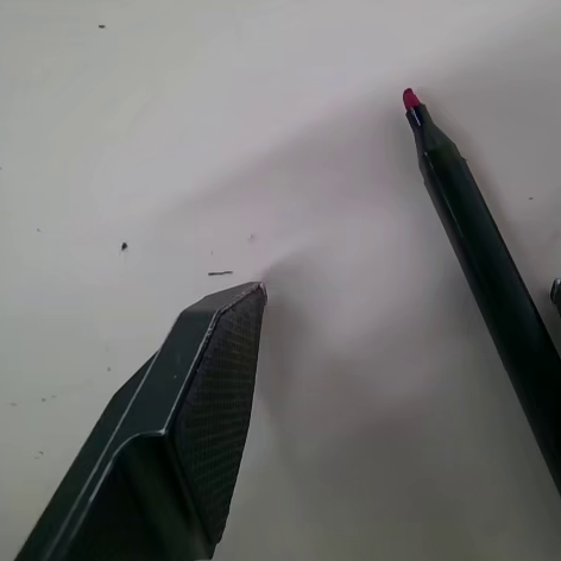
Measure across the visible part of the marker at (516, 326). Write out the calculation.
Real span ≈ 1.0 cm
Endpoints: (492, 338), (540, 315)
Span in pixels = sqrt((540 - 492)^2 + (338 - 315)^2) = 53 px
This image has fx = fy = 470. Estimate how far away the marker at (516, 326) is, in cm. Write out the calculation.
Distance from the camera = focal length * real span / span in pixels = 470 * 1.0 / 53 = 8.9 cm
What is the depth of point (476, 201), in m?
0.099
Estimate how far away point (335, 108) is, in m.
0.111
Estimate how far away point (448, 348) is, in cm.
10.3
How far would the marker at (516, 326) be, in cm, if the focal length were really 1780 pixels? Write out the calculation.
Distance from the camera = focal length * real span / span in pixels = 1780 * 1.0 / 53 = 33.6 cm
